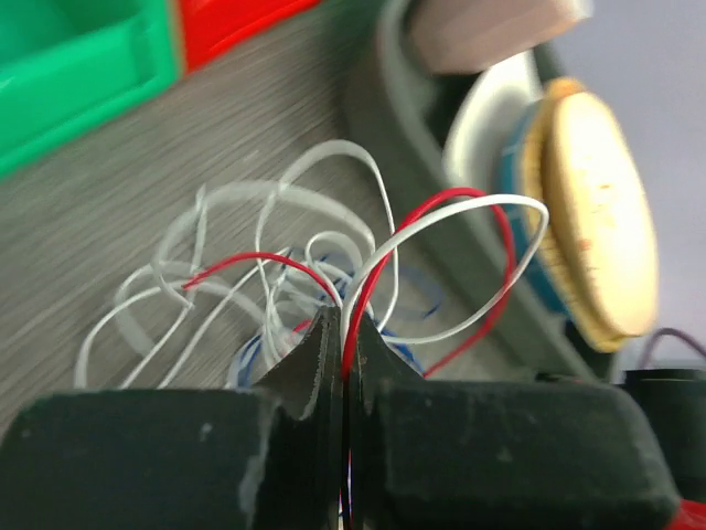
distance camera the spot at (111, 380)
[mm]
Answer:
167mm
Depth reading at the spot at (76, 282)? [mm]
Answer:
164mm
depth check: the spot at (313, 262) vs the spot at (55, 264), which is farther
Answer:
The spot at (313, 262)
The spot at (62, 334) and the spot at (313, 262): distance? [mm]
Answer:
123mm
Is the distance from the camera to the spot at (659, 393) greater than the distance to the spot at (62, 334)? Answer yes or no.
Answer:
Yes
